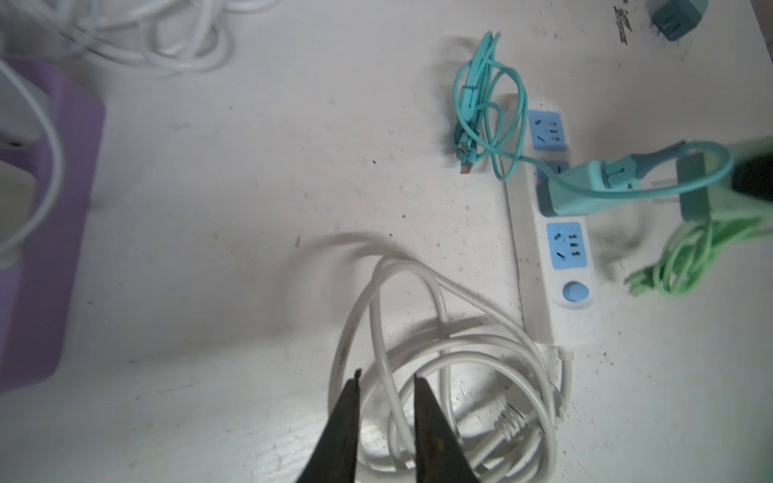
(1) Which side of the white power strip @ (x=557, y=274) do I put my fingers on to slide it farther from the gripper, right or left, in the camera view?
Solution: left
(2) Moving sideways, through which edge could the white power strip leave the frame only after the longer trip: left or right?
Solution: left
